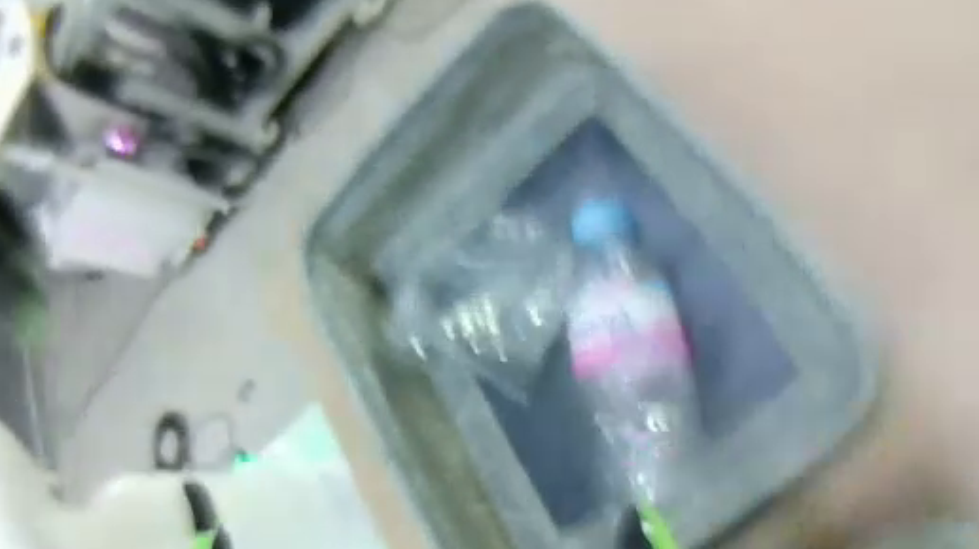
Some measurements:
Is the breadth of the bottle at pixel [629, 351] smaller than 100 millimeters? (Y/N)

Y.

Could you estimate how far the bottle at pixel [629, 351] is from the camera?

0.312 meters, roughly.

